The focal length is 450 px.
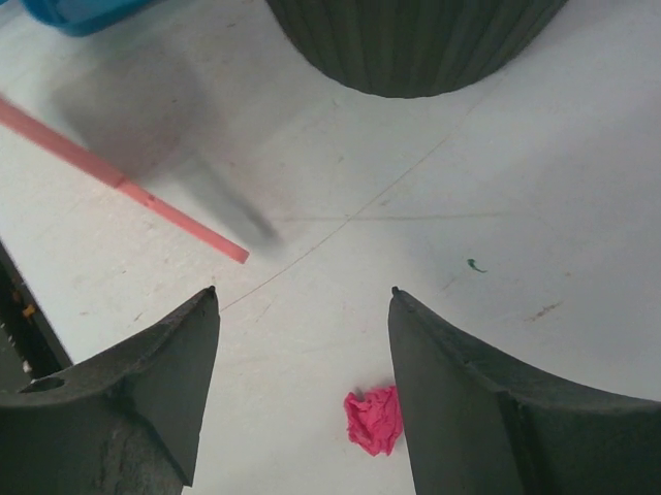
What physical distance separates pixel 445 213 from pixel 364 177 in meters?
0.05

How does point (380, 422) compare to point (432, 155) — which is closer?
point (380, 422)

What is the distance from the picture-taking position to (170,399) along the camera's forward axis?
93mm

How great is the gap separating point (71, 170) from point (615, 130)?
1.131 feet

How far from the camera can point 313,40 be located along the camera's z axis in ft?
0.77

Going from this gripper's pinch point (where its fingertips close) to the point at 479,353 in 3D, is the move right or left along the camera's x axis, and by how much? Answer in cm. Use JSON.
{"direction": "right", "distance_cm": 4.1}

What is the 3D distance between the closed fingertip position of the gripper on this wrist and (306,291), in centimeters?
12.8

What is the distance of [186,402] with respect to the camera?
106 mm

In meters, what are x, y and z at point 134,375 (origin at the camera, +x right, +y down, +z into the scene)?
(-0.034, 0.022, 0.076)

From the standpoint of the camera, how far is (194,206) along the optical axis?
287 mm

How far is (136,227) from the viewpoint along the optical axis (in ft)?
0.95

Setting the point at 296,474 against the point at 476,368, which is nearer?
the point at 476,368

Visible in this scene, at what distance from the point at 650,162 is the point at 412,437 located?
0.779 feet

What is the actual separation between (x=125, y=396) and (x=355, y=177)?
0.22 m

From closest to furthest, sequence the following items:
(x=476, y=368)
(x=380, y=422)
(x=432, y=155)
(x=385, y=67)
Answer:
1. (x=476, y=368)
2. (x=385, y=67)
3. (x=380, y=422)
4. (x=432, y=155)

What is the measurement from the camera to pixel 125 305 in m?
0.29

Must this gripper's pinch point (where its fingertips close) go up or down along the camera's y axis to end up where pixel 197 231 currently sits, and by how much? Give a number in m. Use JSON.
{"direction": "up", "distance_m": 0.026}

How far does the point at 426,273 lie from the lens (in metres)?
0.27

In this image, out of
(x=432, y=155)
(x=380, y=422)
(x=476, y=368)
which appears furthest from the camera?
(x=432, y=155)

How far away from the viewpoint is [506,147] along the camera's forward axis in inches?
10.57

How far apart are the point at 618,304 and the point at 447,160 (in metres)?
0.13

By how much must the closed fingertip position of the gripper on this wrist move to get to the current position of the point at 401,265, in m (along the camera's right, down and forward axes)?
(0.052, -0.006, 0.122)

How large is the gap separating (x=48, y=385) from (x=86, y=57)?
305mm

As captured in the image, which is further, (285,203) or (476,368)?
(285,203)

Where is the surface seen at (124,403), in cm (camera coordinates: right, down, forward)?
(-3.3, 2.5, 6.9)

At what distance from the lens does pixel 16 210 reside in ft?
0.99

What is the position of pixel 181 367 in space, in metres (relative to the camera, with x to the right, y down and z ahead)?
(-0.034, 0.028, 0.101)
